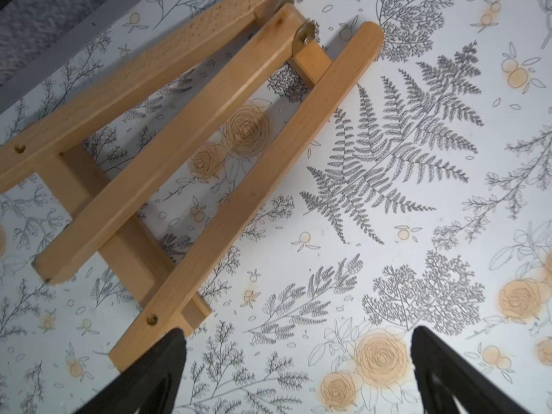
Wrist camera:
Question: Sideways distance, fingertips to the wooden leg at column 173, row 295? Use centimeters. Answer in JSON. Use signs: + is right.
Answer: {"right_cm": -8.2}

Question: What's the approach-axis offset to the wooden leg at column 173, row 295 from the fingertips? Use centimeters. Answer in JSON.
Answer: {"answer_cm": 5.2}

